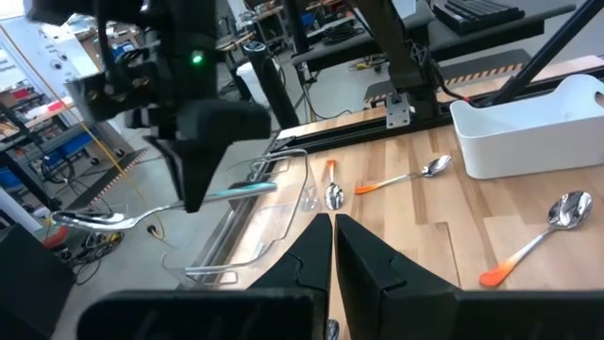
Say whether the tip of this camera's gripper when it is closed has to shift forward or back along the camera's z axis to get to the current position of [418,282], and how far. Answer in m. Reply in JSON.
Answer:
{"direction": "back", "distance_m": 0.049}

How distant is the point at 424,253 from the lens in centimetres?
39.8

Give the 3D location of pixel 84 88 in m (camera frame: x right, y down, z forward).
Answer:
(-0.149, -0.057, 0.204)

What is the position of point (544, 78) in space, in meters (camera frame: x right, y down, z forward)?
(0.485, -0.190, 0.613)

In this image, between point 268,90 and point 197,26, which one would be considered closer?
point 197,26

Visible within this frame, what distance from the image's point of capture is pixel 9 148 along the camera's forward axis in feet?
8.529

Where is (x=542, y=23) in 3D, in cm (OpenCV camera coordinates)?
(63.8, -40.2, 81.3)

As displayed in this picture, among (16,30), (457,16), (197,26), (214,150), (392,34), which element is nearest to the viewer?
(197,26)

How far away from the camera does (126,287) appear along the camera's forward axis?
6.648ft

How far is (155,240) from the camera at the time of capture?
7.881ft

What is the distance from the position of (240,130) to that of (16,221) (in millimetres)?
3738

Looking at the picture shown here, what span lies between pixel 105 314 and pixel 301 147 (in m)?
0.726

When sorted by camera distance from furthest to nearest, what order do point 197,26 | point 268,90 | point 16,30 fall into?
point 16,30 > point 268,90 > point 197,26

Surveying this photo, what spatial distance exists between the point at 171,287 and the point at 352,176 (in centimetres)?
171.2

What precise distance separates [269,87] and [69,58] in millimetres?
4394

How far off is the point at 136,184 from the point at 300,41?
320.7cm

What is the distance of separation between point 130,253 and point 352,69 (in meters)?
3.474

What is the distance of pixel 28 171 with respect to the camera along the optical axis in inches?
113.03

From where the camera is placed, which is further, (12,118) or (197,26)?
(12,118)

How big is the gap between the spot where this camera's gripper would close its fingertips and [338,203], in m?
0.439

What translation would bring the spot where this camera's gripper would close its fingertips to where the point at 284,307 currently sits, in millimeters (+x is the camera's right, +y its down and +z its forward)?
(-12, -4, -75)

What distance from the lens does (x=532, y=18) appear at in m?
0.811

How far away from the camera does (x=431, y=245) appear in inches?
15.88

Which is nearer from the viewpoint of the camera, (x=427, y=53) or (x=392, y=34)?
(x=392, y=34)

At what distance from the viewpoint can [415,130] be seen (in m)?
0.658

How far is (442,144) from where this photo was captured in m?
0.582

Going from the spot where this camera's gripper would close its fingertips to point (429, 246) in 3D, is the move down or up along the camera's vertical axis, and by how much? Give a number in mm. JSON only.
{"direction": "down", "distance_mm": 78}
